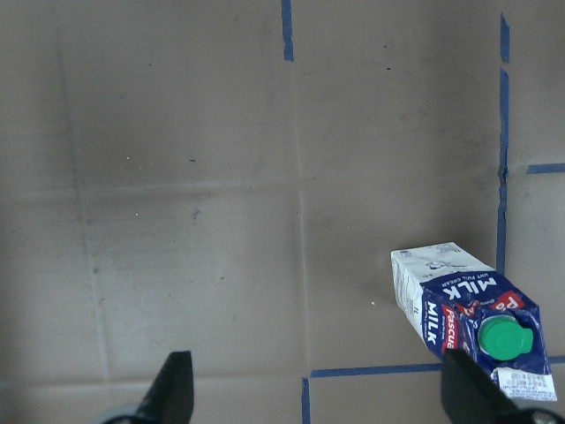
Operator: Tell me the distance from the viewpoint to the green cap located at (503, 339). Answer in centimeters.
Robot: About 29.5 cm.
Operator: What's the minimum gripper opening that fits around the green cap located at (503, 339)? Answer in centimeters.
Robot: The green cap located at (503, 339): about 3.8 cm.
